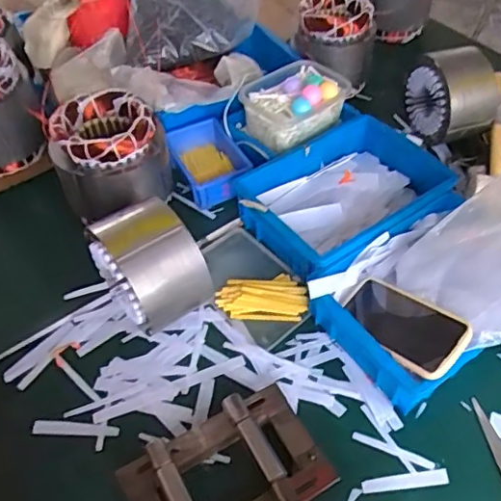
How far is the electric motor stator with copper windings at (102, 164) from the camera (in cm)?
79.8
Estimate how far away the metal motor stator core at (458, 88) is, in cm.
96.1
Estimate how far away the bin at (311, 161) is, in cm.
84.4
